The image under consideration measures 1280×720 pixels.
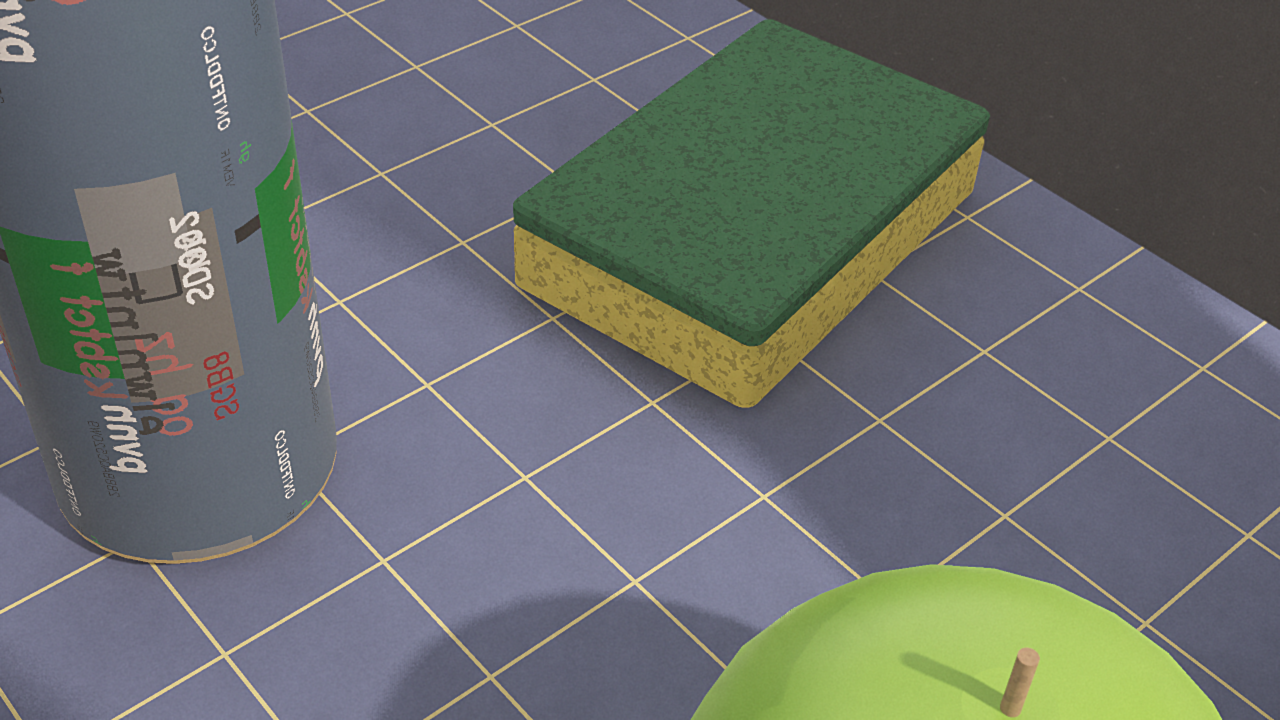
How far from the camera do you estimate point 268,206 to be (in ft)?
0.802

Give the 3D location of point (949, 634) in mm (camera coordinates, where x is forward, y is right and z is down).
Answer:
(191, 38, 34)

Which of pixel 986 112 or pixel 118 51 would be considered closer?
pixel 118 51

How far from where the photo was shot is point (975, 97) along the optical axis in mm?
1961

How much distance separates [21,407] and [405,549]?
0.287ft

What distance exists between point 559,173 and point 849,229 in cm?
6.3

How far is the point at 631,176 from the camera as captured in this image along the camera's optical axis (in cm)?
33.5

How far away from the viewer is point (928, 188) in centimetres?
34.8

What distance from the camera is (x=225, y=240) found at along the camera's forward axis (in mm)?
239

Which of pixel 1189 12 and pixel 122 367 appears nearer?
pixel 122 367

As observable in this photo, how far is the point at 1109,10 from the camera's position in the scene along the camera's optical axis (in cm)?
212.7

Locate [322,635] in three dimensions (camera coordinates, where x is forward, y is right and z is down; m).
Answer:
(0.275, -0.056, 0.049)

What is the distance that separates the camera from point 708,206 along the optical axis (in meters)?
0.329

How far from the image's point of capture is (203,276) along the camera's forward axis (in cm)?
24.0

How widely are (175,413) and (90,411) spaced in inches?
0.54

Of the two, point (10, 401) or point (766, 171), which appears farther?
point (766, 171)

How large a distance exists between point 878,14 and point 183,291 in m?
1.953
